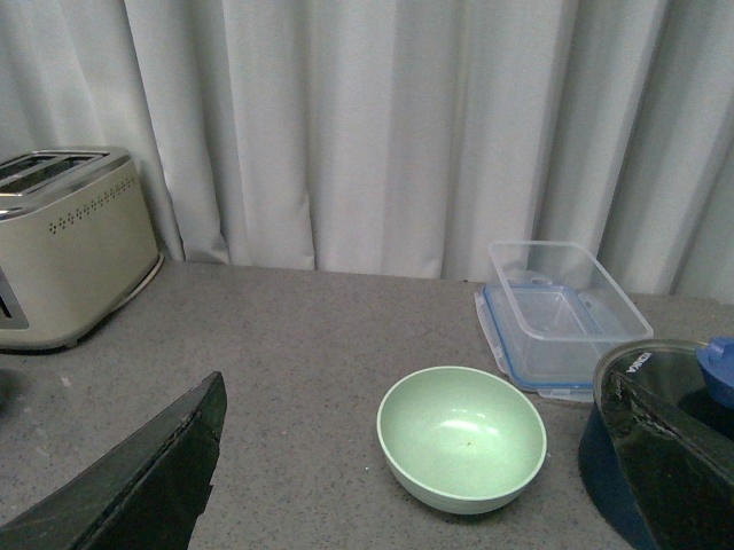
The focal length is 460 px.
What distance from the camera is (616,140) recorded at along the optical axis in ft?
1.839

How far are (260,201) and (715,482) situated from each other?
2.078ft

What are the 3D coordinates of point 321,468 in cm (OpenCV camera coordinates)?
(-4.0, 16.6, 40.2)

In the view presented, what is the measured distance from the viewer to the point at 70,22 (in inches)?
22.11

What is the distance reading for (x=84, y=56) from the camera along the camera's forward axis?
1.911ft

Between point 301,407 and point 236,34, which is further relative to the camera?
point 236,34

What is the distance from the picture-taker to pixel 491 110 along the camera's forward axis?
0.567 m

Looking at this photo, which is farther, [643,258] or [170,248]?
[170,248]

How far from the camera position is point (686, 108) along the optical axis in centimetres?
54.4

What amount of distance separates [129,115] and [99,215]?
153mm

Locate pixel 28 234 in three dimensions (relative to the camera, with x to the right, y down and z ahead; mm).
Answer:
(-359, -49, 479)

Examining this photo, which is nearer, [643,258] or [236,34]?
[236,34]

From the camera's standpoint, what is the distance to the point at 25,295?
0.501 meters

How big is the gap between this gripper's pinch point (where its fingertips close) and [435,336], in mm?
472

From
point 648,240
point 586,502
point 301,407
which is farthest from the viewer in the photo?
point 648,240

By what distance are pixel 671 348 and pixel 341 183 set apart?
427 millimetres

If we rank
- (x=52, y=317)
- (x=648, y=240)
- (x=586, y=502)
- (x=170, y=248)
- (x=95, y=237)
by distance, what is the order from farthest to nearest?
(x=170, y=248) → (x=648, y=240) → (x=95, y=237) → (x=52, y=317) → (x=586, y=502)

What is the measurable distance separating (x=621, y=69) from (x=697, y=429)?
0.578 m

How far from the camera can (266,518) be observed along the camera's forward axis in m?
0.362

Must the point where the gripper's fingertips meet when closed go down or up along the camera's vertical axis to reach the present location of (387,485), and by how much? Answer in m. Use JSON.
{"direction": "down", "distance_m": 0.152}

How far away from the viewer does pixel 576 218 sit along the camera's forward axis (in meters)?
0.632

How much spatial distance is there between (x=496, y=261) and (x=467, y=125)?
0.588ft

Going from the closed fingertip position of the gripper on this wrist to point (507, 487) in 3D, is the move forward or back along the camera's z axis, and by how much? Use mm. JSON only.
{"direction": "forward", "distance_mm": 260}

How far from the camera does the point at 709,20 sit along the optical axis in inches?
19.68

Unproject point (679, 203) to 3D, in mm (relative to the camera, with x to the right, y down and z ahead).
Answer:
(408, -101, 591)

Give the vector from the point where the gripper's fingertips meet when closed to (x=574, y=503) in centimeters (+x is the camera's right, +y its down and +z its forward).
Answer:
(16.2, 16.1, 27.1)

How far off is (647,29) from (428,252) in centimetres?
36.4
